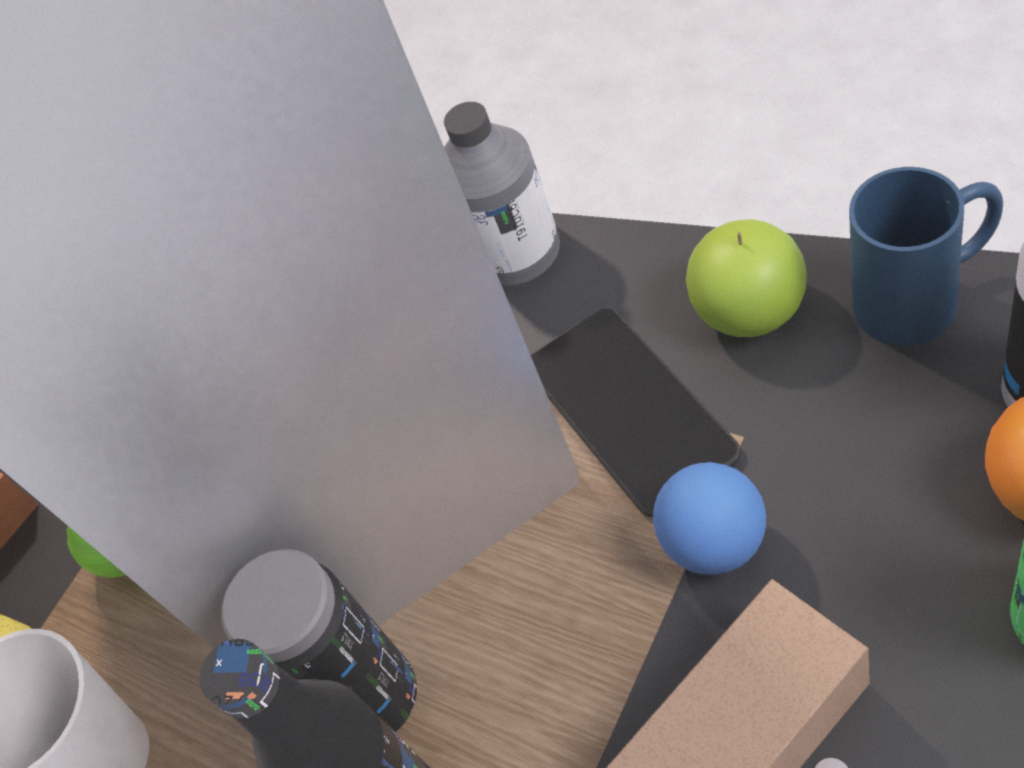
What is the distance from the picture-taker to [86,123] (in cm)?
45.7

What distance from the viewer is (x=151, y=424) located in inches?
22.51

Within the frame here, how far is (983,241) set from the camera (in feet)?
2.629

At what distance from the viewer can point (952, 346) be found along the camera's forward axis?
2.629 feet

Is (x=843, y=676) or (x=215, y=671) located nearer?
(x=215, y=671)

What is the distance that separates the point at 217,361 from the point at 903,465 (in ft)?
1.408

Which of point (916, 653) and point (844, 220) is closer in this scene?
point (916, 653)

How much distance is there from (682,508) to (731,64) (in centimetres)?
131.8

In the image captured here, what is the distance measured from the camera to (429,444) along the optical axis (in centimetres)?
69.7

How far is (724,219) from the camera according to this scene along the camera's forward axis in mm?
1721

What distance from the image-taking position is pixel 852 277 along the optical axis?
2.622 feet

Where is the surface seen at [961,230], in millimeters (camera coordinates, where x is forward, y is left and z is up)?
(742, -270, 92)

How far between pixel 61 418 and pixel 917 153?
1.424 meters

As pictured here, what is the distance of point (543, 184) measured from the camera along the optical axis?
1843 mm

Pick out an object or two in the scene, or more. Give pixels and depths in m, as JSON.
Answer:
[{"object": "phone", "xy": [629, 406], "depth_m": 0.827}, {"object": "bottle", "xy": [299, 715], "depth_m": 0.565}]

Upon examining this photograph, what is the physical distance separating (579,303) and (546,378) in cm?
7.2

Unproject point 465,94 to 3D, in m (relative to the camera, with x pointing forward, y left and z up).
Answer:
(1.995, 0.075, 0.467)

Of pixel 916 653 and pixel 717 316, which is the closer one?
pixel 916 653
